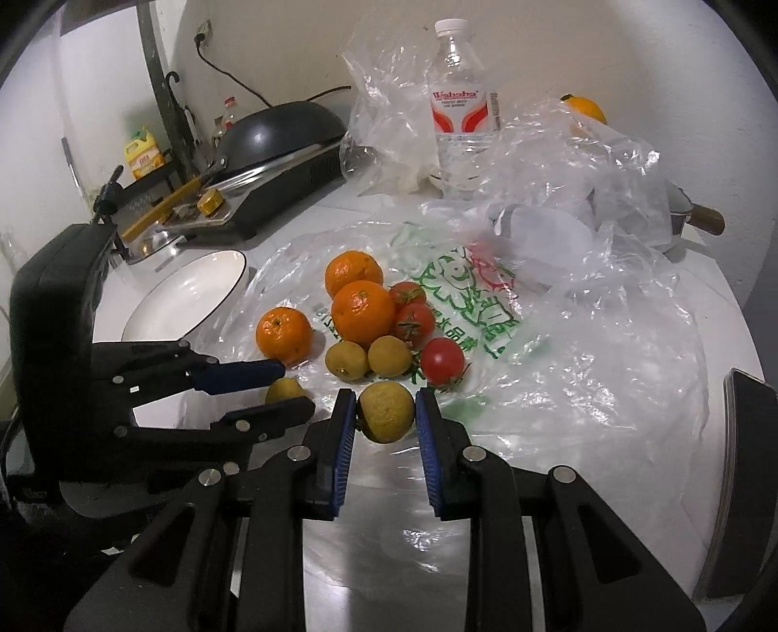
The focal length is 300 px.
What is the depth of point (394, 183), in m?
0.41
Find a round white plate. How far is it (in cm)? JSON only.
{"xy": [209, 284], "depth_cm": 32.1}
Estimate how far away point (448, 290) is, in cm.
22.6
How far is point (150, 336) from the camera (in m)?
0.27
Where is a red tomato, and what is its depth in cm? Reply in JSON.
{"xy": [441, 354], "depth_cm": 16.4}
